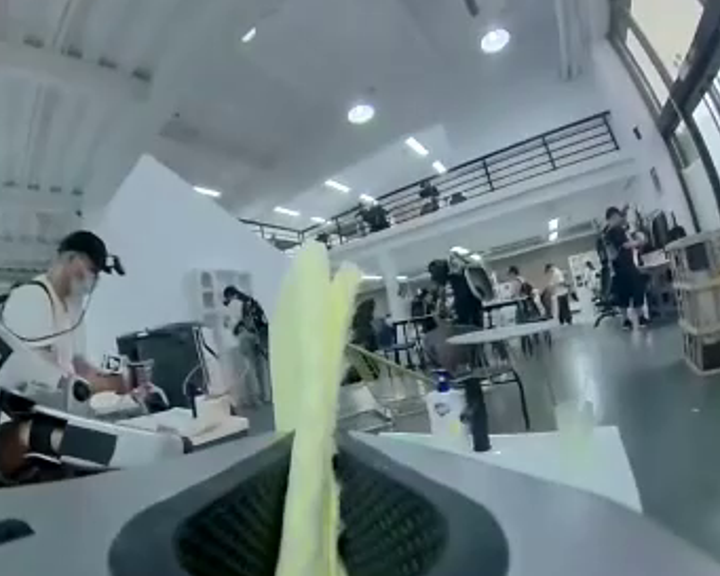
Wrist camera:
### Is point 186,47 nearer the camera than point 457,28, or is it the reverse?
Point 186,47

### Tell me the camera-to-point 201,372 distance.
Approximately 2.60 m

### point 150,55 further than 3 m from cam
No

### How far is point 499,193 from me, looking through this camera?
Approximately 5.38 m

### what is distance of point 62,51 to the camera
Approximately 1.10 m

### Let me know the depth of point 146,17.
Approximately 1.17 m

